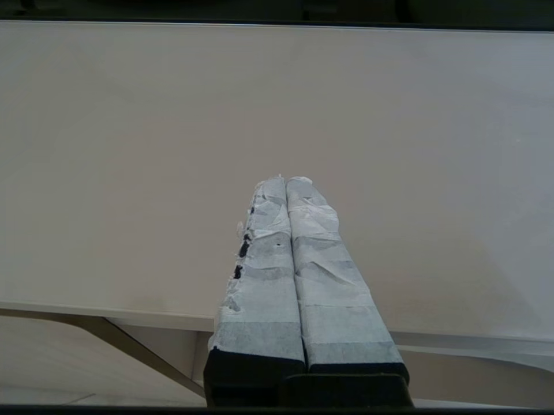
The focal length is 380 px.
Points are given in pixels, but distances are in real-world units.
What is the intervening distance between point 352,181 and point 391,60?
145mm

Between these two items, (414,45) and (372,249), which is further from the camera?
(414,45)

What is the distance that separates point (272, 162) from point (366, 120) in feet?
0.282

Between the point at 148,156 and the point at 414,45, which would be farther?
the point at 414,45

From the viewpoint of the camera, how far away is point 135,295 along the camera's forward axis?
0.692 ft

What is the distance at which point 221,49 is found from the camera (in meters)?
0.338

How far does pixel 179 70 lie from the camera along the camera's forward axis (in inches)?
12.62

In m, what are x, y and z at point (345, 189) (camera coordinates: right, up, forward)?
(0.047, 0.012, 0.259)

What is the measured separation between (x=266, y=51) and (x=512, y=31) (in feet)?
0.780

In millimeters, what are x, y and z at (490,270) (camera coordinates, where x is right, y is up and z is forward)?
(127, -37, 229)

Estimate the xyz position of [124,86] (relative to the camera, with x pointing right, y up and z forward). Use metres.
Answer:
(-0.127, 0.101, 0.308)

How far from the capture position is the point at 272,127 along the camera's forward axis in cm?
28.8

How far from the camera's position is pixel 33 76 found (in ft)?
1.022

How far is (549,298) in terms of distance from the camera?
0.720 feet

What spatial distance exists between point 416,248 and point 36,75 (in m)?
0.335

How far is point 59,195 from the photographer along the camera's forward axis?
9.71 inches

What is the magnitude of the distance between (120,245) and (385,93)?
0.237 metres

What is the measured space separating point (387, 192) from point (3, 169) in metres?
0.271

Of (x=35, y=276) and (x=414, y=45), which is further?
(x=414, y=45)

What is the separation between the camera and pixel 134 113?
0.956 ft

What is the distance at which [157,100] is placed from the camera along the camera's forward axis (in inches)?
11.82
